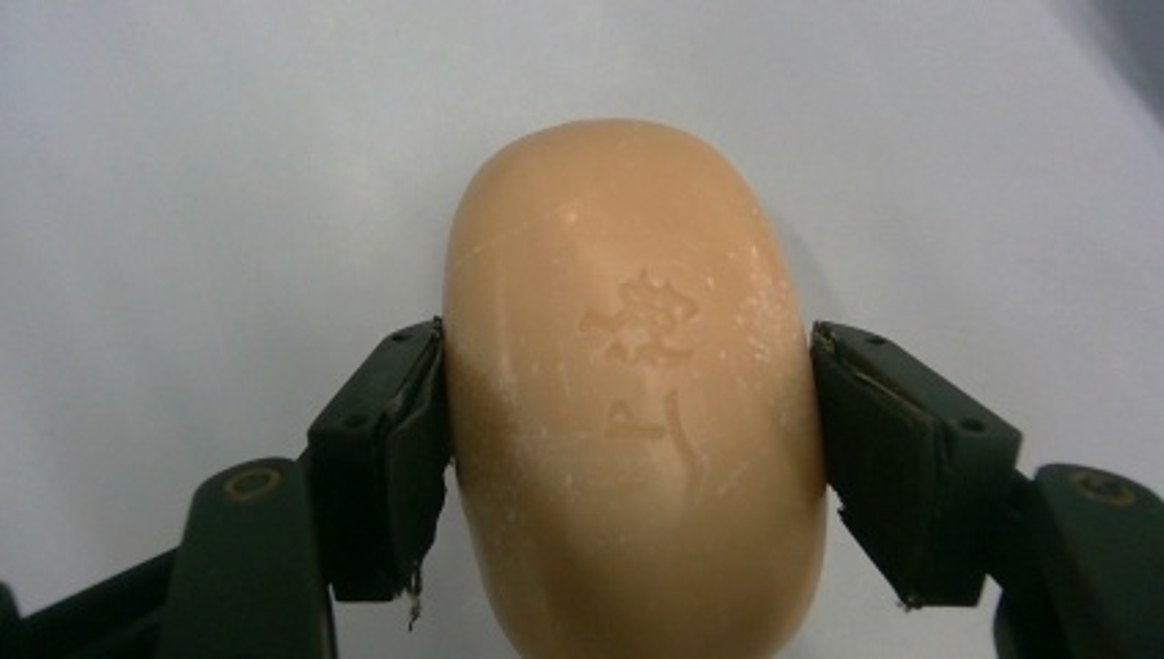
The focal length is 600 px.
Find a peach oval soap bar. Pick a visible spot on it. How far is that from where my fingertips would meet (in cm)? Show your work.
Where the fingertips would meet: at (628, 363), depth ≈ 11.2 cm
Peach oval soap bar: at (632, 399), depth ≈ 7.6 cm
Ahead = object depth - fingertip depth = 7.6 - 11.2 = -3.6 cm
Right of the fingertips ≈ -0.2 cm
Down from the fingertips ≈ 0.2 cm
Total distance = sqrt(ahead^2 + right^2 + down^2) = sqrt((-3.6)^2 + (-0.2)^2 + 0.2^2) = 3.6 cm
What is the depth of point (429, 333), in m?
0.093
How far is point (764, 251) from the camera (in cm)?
9.1
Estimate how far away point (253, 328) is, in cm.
13.6
